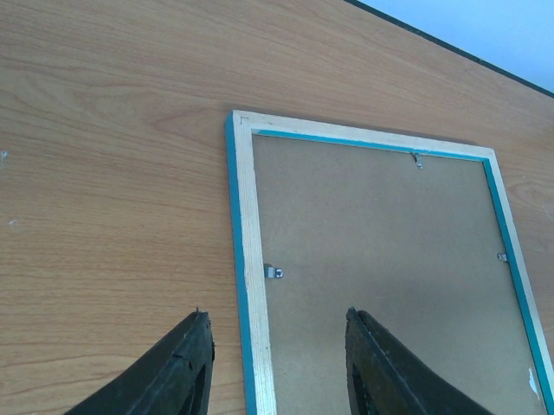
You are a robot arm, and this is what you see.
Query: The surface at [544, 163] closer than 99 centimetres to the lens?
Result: Yes.
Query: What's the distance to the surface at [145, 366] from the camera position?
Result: 6.2 centimetres from the camera.
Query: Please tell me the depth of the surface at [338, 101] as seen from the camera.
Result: Depth: 34.1 centimetres.
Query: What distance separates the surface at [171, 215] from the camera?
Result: Close to 24.0 centimetres.
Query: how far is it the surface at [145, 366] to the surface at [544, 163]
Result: Looks like 61.6 centimetres.
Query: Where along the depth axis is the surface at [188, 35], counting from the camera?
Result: Depth: 28.3 centimetres.
